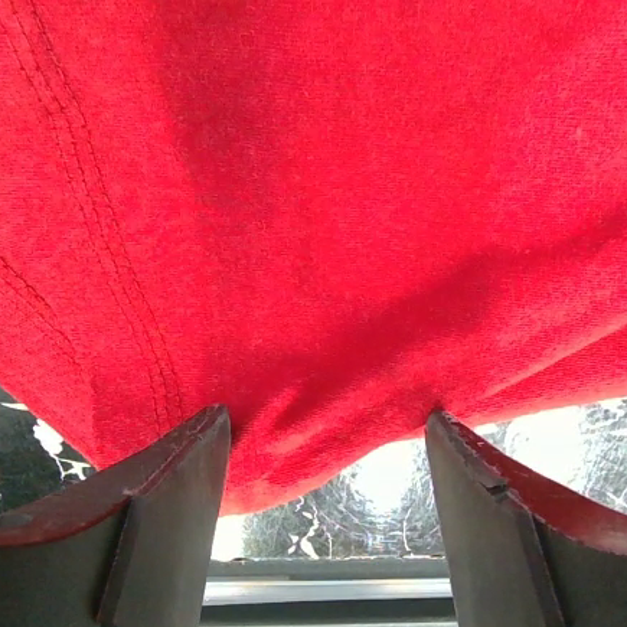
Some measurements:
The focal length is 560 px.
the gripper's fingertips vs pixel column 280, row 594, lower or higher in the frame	higher
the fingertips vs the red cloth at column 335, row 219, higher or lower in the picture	lower
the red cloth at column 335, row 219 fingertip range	53 mm
